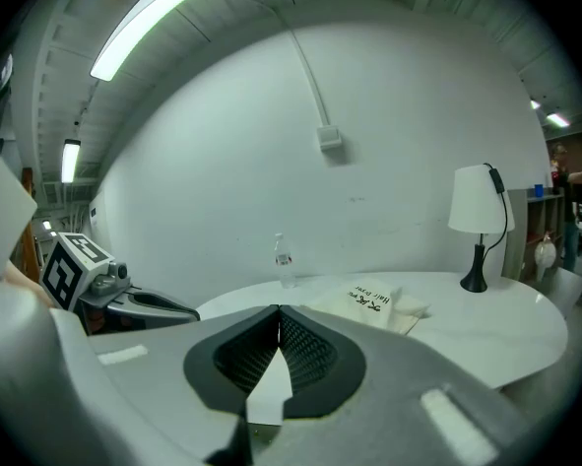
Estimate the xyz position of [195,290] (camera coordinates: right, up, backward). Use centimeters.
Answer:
(-66.3, -40.2, -88.7)

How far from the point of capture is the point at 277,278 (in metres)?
0.71

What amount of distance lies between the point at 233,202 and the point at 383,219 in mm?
685

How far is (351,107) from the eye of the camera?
0.51 m

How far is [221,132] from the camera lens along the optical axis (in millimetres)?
656

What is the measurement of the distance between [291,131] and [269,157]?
5.89 inches

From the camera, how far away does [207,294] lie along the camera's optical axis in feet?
2.83

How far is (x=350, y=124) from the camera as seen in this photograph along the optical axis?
0.52m

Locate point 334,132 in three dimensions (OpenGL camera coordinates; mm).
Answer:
(173, 391, -509)

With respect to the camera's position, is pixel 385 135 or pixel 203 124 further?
pixel 203 124

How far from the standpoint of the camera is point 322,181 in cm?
59.2

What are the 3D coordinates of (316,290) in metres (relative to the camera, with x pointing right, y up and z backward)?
(0.099, -0.218, -0.547)

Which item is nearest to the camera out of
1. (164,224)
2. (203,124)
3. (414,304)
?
(414,304)

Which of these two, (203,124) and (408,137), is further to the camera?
(203,124)

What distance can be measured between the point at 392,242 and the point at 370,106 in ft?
1.93

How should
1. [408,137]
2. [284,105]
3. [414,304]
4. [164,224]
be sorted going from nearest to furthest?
[414,304] → [408,137] → [284,105] → [164,224]

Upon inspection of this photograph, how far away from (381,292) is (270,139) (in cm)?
71.5

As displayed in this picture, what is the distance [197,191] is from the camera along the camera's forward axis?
2.455 ft

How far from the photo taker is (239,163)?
2.166 ft

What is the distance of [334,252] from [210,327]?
2.013ft

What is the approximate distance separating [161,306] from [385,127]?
2.809ft

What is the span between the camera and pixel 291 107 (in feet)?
1.84

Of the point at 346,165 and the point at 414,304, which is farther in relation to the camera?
the point at 346,165
